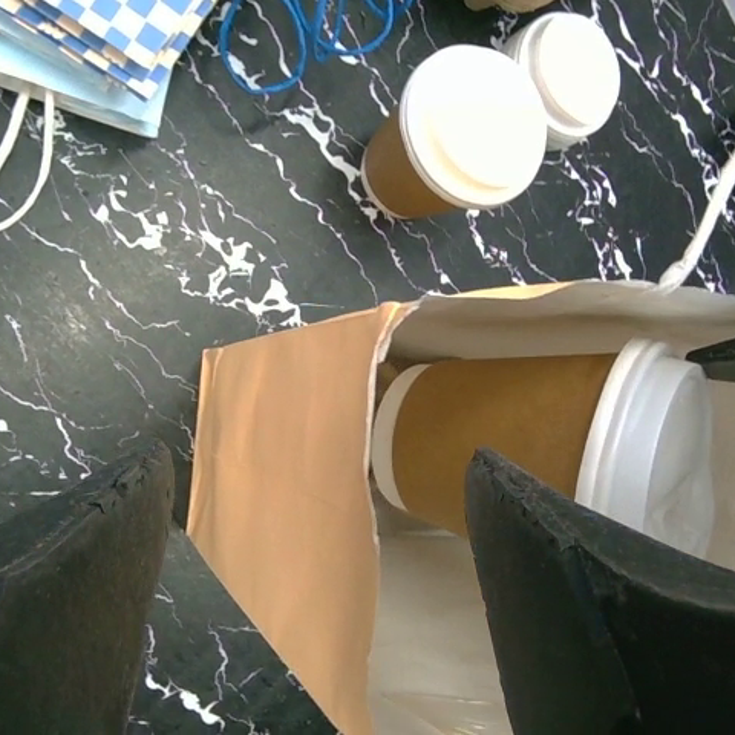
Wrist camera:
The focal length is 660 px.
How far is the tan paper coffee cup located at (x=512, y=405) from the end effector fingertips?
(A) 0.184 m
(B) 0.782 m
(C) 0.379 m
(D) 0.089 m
D
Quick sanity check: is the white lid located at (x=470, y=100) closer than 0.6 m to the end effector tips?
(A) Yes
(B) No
A
